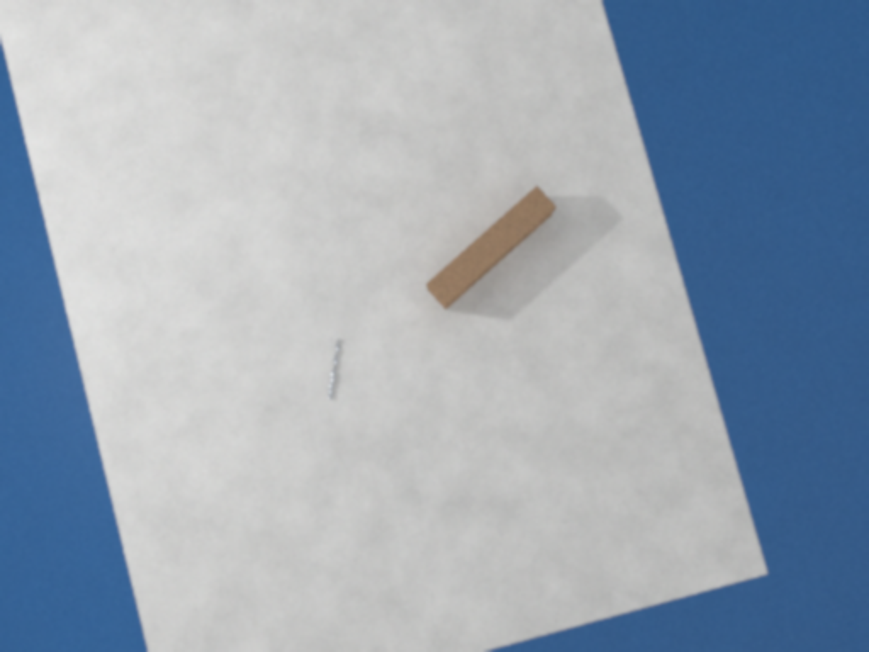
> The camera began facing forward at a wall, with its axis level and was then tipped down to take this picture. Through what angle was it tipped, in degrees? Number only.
86
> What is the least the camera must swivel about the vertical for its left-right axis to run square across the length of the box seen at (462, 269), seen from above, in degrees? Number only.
53
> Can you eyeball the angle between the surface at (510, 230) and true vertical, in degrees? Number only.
89
